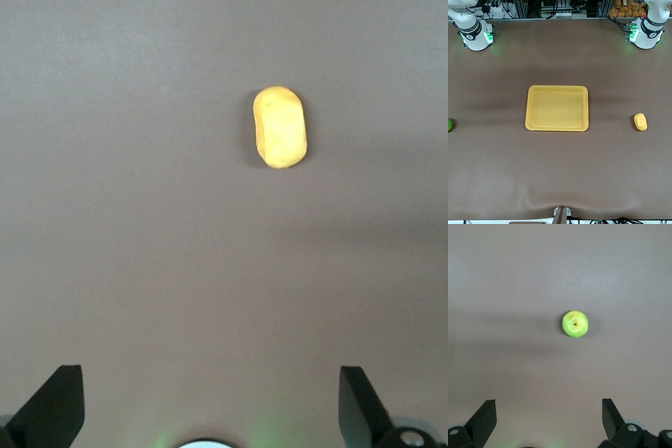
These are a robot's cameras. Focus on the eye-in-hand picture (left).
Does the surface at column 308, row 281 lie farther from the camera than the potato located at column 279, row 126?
Yes.

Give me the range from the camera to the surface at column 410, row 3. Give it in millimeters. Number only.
482

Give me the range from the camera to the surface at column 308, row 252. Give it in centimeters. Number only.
57.7

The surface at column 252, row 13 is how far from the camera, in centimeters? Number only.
50.1

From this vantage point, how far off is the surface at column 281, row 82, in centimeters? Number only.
52.0

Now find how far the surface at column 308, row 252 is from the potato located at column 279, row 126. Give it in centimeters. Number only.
17.9

